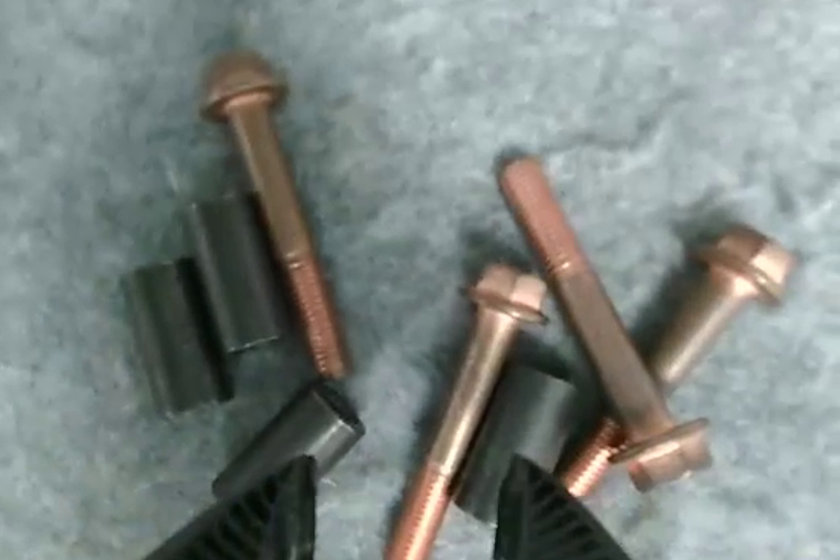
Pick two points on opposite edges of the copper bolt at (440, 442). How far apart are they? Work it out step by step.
Actual span ≈ 7.1 cm
Endpoints: (385, 555), (523, 273)
Span in the image = √((523 − 385)² + (555 − 273)²) = 314 px
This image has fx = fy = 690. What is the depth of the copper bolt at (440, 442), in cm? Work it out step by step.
Depth = focal length × actual span ÷ span in the image = 690 × 7.1 ÷ 314 = 15.6 cm
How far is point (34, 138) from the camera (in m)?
0.17
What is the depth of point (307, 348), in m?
0.16
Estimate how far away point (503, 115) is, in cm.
15.7
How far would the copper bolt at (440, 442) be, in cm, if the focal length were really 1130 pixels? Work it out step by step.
Depth = focal length × actual span ÷ span in the image = 1130 × 7.1 ÷ 314 = 25.6 cm
